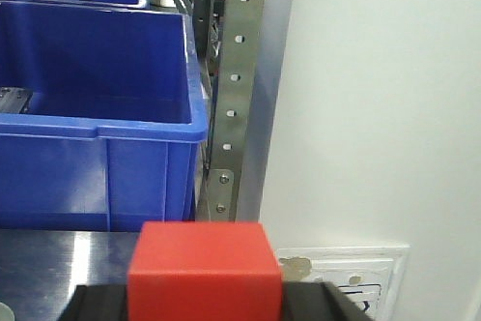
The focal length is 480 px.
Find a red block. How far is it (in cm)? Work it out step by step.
Position in the image: (206, 281)
Edges: (128, 313), (279, 313)
Span in the image = 279 - 128 = 151 px
True span ~ 3.2 cm
Depth = focal length * true span / span in the image = 480 * 3.2 / 151 = 10.2 cm
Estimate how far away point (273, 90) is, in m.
0.748
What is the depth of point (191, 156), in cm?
53.1
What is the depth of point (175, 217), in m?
0.575
